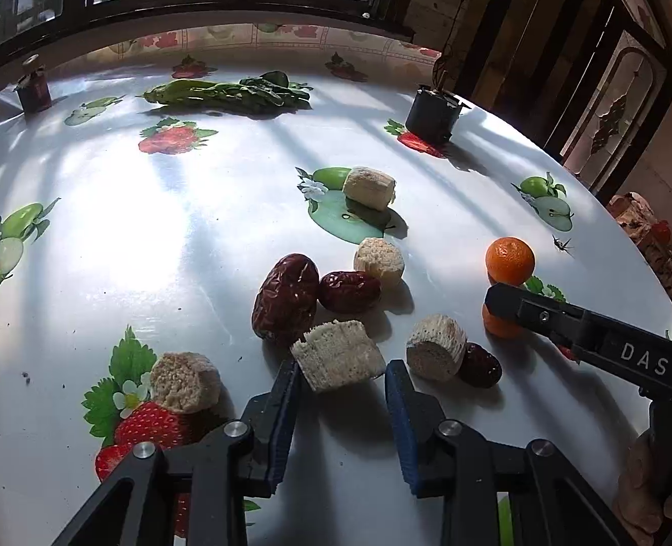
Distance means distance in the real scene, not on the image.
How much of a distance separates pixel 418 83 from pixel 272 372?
24.43 inches

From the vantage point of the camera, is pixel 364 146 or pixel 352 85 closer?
pixel 364 146

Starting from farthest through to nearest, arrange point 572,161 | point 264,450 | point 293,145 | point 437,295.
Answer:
point 572,161 → point 293,145 → point 437,295 → point 264,450

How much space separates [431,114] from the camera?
1.043 ft

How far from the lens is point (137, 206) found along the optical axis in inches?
6.77

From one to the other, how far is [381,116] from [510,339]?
1.030 feet

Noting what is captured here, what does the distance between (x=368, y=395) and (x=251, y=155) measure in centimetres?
20.0

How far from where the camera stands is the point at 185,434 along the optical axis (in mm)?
101

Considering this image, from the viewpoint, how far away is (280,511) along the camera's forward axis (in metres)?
0.090

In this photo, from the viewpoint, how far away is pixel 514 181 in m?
0.333

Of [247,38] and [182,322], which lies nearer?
[182,322]

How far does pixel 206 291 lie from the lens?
14.5 cm

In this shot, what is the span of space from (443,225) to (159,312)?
198mm

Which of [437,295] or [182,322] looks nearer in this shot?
[182,322]

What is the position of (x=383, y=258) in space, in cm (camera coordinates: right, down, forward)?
(2.5, -0.8, 16.4)

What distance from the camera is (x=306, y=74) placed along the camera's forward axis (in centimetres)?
43.5

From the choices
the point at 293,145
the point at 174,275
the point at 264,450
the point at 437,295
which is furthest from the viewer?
the point at 293,145

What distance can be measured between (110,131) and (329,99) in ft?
0.880

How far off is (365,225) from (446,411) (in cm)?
12.6

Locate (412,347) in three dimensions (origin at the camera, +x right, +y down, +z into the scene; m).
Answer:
(0.033, 0.033, 0.132)

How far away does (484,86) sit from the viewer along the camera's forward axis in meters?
1.024

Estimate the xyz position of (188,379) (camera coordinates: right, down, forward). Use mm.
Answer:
(-51, 36, 95)

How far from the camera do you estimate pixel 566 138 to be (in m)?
1.721
